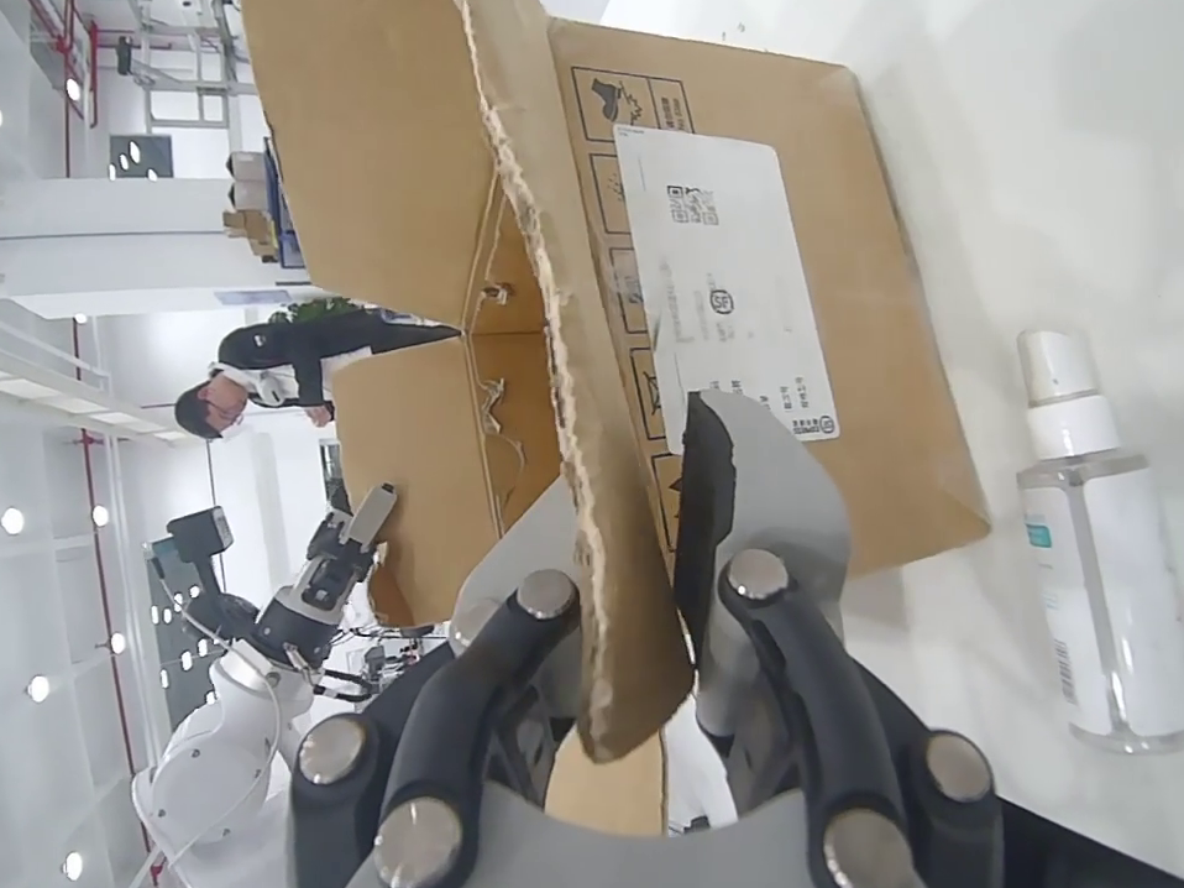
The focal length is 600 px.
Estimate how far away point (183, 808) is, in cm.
39.9
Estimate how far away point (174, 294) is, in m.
5.639
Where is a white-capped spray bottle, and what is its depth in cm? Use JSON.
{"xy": [1093, 508], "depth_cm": 18.3}
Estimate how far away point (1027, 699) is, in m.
0.243
